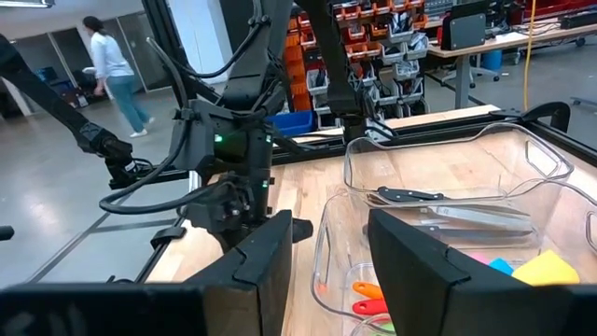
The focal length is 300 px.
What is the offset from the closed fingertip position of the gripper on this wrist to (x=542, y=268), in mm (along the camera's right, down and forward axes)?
(237, 83, 190)

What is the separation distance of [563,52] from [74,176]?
280.36 inches

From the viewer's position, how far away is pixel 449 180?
53.7cm

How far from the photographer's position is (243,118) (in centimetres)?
34.4

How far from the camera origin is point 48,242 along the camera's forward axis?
2.37m

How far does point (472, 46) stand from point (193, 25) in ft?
14.40

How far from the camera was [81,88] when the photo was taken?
5.26m

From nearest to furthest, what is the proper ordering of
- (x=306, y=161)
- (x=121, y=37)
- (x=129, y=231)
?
(x=306, y=161), (x=129, y=231), (x=121, y=37)

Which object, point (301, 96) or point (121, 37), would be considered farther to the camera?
point (121, 37)

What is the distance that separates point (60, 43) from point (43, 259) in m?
4.50

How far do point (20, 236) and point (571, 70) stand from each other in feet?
20.35

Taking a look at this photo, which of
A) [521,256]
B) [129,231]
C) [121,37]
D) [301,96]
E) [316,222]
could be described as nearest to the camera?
[521,256]

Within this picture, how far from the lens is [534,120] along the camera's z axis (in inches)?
25.42

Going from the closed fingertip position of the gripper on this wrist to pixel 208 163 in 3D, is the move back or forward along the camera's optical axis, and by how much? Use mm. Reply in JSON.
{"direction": "forward", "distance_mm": 213}

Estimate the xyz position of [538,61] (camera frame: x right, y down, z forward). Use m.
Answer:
(3.532, -1.589, 4.328)

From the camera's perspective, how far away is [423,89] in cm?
234.0

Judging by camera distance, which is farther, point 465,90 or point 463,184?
point 465,90

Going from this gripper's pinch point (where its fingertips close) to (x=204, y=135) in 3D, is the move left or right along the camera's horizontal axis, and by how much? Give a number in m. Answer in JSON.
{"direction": "left", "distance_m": 0.111}

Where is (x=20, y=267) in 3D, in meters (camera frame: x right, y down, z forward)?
(-2.030, 0.717, 2.122)

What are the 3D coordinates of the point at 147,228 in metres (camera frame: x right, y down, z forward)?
(-1.181, 0.463, 2.289)

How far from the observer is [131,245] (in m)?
2.11

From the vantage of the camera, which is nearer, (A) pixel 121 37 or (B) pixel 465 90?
(B) pixel 465 90

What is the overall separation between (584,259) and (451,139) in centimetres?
37.3

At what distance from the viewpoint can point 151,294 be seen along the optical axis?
3.3 centimetres

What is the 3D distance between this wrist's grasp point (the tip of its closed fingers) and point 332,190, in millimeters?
478

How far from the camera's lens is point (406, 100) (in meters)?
2.36

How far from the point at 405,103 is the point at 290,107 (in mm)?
1101
